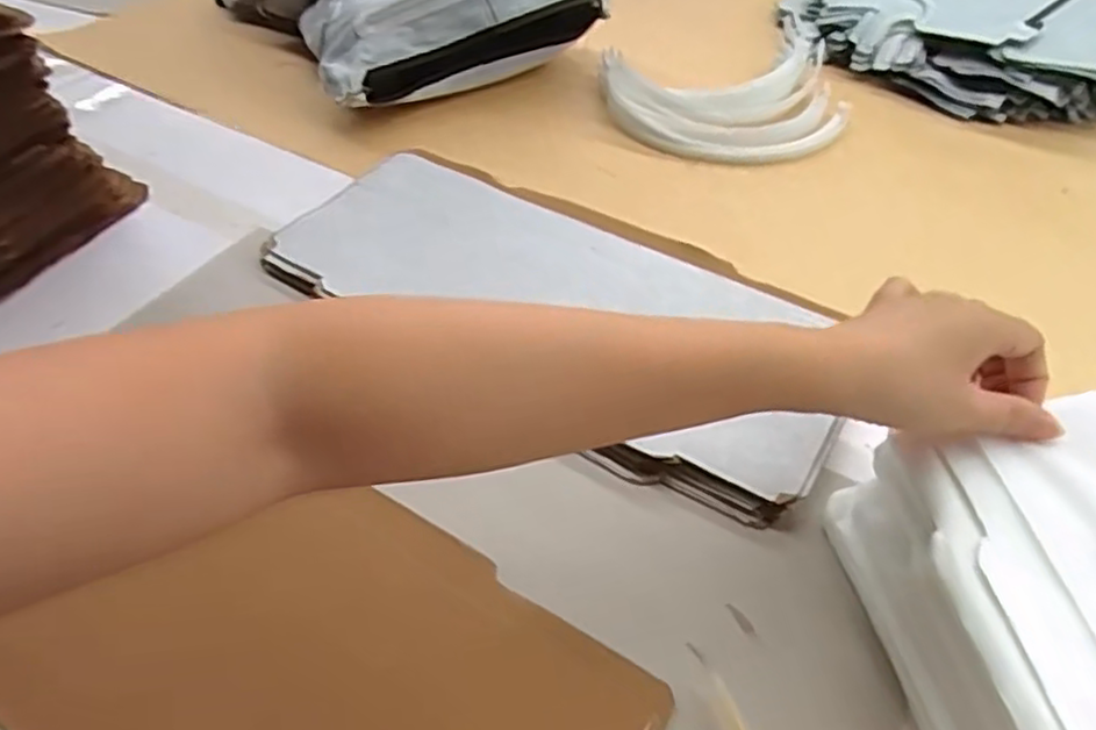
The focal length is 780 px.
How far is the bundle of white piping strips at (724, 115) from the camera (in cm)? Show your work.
Edges: (609, 115), (827, 82)
Real size ~ 21.7 cm
Size in the image = sqrt((827 - 609)**2 + (115 - 82)**2) = 220 px
Depth = focal length * real size / size in the image = 780 * 21.7 / 220 = 76.9 cm
